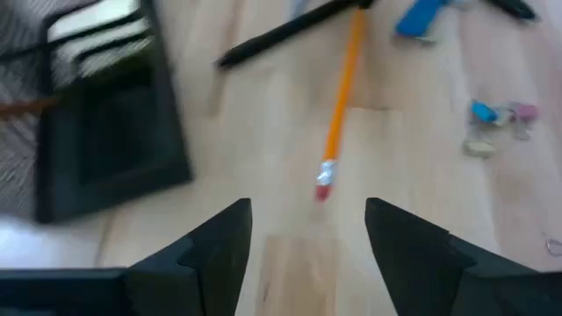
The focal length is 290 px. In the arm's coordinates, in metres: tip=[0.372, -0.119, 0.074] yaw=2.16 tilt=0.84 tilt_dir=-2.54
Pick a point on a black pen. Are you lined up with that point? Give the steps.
Black pen: at (290, 31)
Going straight down, the gripper lands at: (303, 245)
Error right in the image ≈ -0.006 m
Error up in the image ≈ 0.166 m
Image right, in the arm's axes = (cos(yaw), sin(yaw)) = (cos(2.16), sin(2.16)) = (-0.556, 0.831)
Image up, in the arm's axes = (-sin(yaw), cos(yaw)) = (-0.831, -0.556)
Move = error right × image right + error up × image up = -0.006 × (-0.556, 0.831) + 0.166 × (-0.831, -0.556) = (-0.135, -0.097) m
Goal = tip + move = (0.372, -0.119) + (-0.135, -0.097) = (0.237, -0.216) m
Distance to move = √((-0.135)² + (-0.097)²) = 0.166 m
Lined up (within 0.02 m)? 0.166 ≥ 0.02, so no
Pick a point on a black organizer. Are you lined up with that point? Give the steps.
Black organizer: at (110, 132)
Going straight down, the gripper lands at: (303, 245)
Error right in the image ≈ -0.138 m
Error up in the image ≈ 0.081 m
Image right, in the arm's axes = (cos(yaw), sin(yaw)) = (cos(2.16), sin(2.16)) = (-0.556, 0.831)
Image up, in the arm's axes = (-sin(yaw), cos(yaw)) = (-0.831, -0.556)
Move = error right × image right + error up × image up = -0.138 × (-0.556, 0.831) + 0.081 × (-0.831, -0.556) = (0.009, -0.160) m
Goal = tip + move = (0.372, -0.119) + (0.009, -0.160) = (0.381, -0.279) m
Distance to move = √(0.009² + (-0.160)²) = 0.160 m
Lined up (within 0.02 m)? 0.160 ≥ 0.02, so no
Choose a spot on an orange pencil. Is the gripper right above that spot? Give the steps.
Orange pencil: at (338, 115)
Going straight down, the gripper lands at: (303, 245)
Error right in the image ≈ 0.027 m
Error up in the image ≈ 0.088 m
Image right, in the arm's axes = (cos(yaw), sin(yaw)) = (cos(2.16), sin(2.16)) = (-0.556, 0.831)
Image up, in the arm's axes = (-sin(yaw), cos(yaw)) = (-0.831, -0.556)
Move = error right × image right + error up × image up = 0.027 × (-0.556, 0.831) + 0.088 × (-0.831, -0.556) = (-0.088, -0.026) m
Goal = tip + move = (0.372, -0.119) + (-0.088, -0.026) = (0.284, -0.145) m
Distance to move = √((-0.088)² + (-0.026)²) = 0.092 m
Lined up (within 0.02 m)? 0.092 ≥ 0.02, so no
